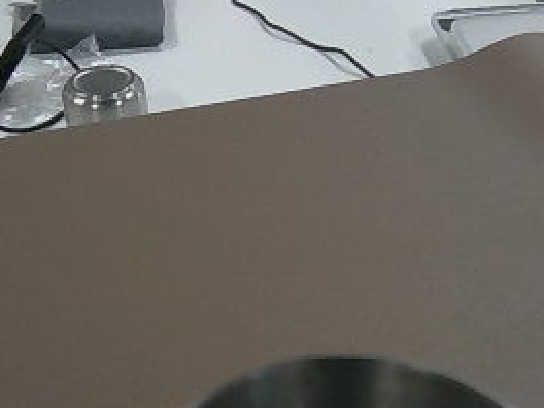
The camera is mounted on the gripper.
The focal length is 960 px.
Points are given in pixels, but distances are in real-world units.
<question>How far is it from the point at column 262, row 202 over to the point at column 460, row 244?</question>
<answer>9.0 cm</answer>
<question>How far is it from the point at column 452, row 102 over to the point at column 279, row 151?</question>
<answer>10.0 cm</answer>
<question>How far is it from the point at column 316, row 384 over to the point at column 108, row 312?</question>
<answer>19.3 cm</answer>
<question>what is distance of the point at column 452, row 102 to the camera</question>
<answer>50.2 cm</answer>
